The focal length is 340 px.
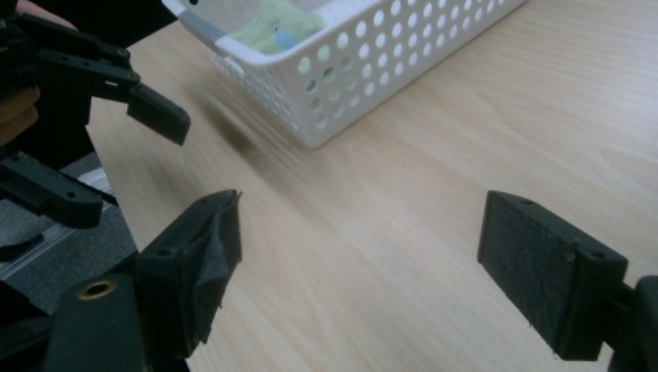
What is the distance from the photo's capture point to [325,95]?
0.221 m

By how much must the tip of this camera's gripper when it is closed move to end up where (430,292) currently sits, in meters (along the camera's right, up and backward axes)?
(0.044, -0.048, -0.060)

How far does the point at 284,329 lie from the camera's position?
18.0cm

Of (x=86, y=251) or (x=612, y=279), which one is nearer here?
(x=612, y=279)

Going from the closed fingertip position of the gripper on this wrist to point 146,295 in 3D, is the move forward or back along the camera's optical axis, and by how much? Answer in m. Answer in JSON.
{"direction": "back", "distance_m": 0.048}

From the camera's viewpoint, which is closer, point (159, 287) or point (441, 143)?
point (159, 287)

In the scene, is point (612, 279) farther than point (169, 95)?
No

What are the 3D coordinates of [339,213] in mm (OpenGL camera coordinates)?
(7, -18, -217)

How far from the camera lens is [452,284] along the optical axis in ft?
0.565

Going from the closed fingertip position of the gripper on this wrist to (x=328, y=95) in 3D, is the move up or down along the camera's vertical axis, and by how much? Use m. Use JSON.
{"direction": "up", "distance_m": 0.066}

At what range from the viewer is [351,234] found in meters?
0.205

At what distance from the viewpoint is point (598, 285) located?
0.213ft

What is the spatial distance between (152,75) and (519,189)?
1.347 ft

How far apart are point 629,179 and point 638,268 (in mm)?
54

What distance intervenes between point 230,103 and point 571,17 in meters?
0.305

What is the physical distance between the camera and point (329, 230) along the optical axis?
211 millimetres

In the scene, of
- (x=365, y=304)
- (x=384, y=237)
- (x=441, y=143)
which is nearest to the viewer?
(x=365, y=304)

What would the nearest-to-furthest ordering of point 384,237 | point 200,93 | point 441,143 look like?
point 384,237, point 441,143, point 200,93

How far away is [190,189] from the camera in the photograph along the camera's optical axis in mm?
266

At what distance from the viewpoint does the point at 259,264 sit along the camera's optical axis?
0.685 feet

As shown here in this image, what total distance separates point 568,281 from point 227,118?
0.295 m

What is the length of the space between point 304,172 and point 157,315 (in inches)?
7.26

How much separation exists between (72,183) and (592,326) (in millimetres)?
191

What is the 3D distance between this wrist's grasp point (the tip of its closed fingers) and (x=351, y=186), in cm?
11.6

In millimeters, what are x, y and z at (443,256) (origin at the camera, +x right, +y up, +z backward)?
(62, -38, -182)

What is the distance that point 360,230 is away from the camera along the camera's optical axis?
205mm

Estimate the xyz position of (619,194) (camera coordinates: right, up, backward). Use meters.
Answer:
(0.155, -0.005, -0.178)
